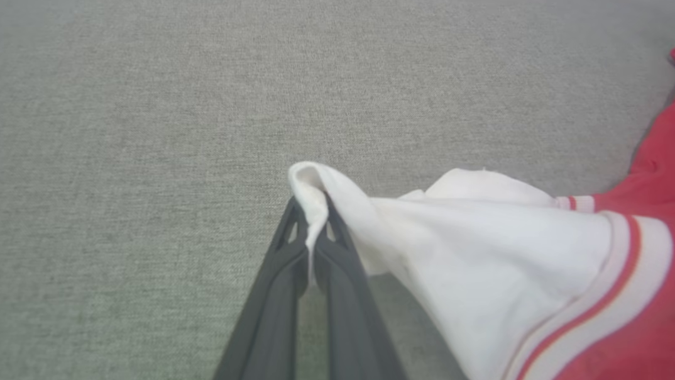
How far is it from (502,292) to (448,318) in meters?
0.019

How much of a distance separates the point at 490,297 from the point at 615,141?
0.161 m

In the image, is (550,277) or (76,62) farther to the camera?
(76,62)

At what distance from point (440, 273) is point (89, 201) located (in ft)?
0.489

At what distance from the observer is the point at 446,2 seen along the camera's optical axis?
10.44 inches

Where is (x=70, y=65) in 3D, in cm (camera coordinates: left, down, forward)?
(16.9, -7.9, 17.8)

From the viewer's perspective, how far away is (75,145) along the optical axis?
14.5 cm

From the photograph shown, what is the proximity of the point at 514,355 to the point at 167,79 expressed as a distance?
214mm

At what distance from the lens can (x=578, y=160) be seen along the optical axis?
0.570 ft

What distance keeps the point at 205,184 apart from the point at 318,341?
0.085 meters

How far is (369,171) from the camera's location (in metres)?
0.155

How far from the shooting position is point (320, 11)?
0.237m

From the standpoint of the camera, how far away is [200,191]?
139 mm

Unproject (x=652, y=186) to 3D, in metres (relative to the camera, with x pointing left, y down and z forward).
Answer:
(-0.163, -0.002, 0.157)

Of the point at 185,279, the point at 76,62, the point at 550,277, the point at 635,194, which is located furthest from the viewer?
the point at 76,62

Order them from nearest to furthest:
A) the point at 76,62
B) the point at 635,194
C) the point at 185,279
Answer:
the point at 185,279 < the point at 635,194 < the point at 76,62

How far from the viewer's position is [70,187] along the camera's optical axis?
0.437 feet

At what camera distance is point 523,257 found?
0.096 meters

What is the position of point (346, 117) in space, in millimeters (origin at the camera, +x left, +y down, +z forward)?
(-5, -41, 172)

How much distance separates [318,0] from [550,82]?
186 millimetres

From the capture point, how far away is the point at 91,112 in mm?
158

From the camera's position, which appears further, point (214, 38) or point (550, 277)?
point (214, 38)

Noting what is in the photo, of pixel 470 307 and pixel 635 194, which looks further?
pixel 635 194
